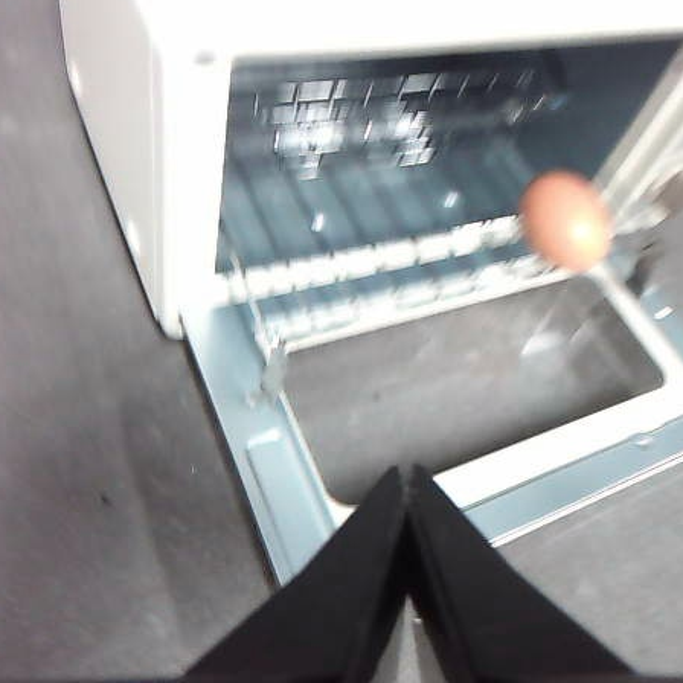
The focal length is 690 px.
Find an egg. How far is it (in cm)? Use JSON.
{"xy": [564, 211], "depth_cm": 40.2}
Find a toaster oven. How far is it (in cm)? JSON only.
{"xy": [316, 157], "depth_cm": 48.1}
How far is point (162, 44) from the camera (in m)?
0.218
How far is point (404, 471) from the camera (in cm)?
38.1
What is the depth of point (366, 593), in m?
0.082
